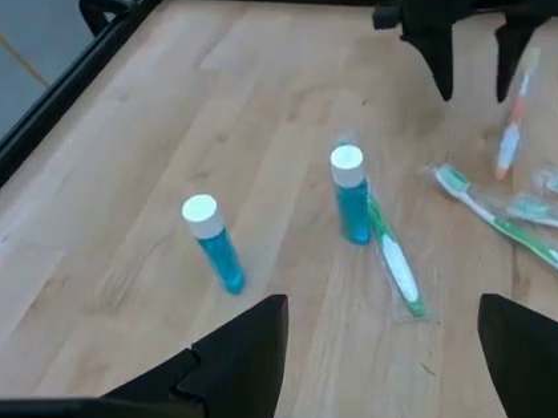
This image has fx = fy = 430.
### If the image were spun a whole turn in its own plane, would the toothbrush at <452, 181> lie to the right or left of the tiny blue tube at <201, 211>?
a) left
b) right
b

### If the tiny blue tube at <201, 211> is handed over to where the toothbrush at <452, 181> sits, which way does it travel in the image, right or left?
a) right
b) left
a

